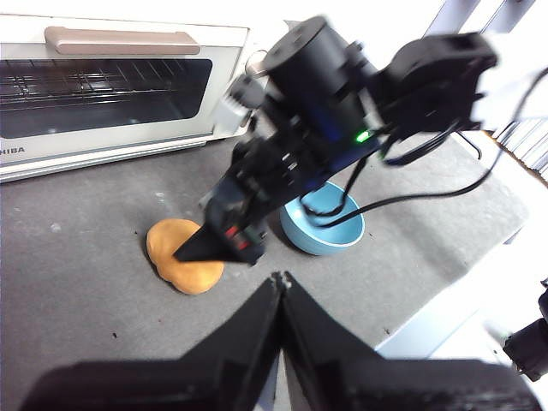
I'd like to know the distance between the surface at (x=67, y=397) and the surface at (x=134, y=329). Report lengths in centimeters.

The segment joining the surface at (x=67, y=397) and the surface at (x=134, y=329) has a length of 35.6 centimetres.

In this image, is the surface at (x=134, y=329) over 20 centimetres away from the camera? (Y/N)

Y

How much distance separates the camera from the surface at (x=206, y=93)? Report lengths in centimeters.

The picture puts the surface at (x=206, y=93) at a depth of 49.3 centimetres.

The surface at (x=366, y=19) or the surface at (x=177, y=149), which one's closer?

Of the surface at (x=366, y=19) and the surface at (x=177, y=149), the one nearer the lens is the surface at (x=177, y=149).

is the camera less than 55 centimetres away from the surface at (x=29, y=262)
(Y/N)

Y

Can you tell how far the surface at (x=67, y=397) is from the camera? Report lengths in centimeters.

From where the picture was taken, the surface at (x=67, y=397) is about 5.2 centimetres away.

